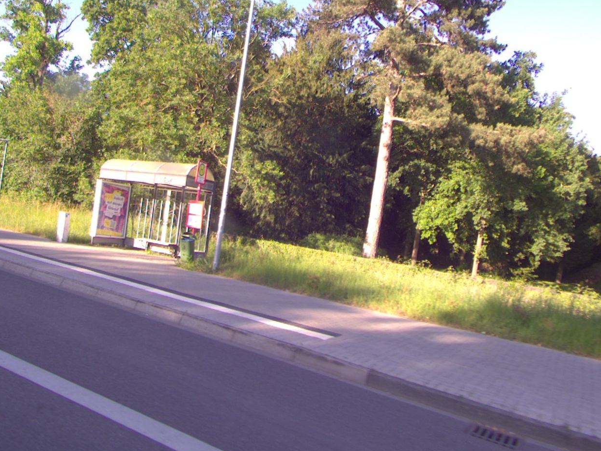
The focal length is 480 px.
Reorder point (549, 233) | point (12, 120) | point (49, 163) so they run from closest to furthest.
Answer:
point (49, 163), point (12, 120), point (549, 233)

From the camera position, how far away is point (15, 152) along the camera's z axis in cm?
2844

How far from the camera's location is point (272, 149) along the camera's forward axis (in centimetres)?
3805

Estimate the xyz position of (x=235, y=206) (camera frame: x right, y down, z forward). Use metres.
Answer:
(-6.61, -1.81, 48.31)

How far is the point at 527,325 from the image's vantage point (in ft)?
31.4

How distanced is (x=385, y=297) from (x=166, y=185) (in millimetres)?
7442

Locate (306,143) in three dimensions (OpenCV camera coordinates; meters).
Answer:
(0.42, -6.59, 40.32)

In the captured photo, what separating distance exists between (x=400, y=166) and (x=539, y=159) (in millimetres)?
13940

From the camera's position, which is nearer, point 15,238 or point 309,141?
point 15,238

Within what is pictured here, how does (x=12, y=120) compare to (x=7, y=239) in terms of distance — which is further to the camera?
(x=12, y=120)

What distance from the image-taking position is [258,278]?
39.9ft

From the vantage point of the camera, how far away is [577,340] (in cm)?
887

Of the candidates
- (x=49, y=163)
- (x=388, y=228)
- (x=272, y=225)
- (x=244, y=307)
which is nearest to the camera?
(x=244, y=307)

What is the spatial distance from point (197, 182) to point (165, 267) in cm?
245

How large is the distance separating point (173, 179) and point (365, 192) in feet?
92.8

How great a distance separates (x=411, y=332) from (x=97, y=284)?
5664 millimetres

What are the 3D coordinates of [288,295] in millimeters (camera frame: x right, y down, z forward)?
(-288, 1540, 10961)

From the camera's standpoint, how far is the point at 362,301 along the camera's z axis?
424 inches

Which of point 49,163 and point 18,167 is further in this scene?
point 18,167

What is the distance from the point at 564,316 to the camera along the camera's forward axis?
32.6 feet

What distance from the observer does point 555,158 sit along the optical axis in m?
33.0

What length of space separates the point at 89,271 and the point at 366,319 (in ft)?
19.2

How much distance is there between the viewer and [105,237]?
1621 centimetres
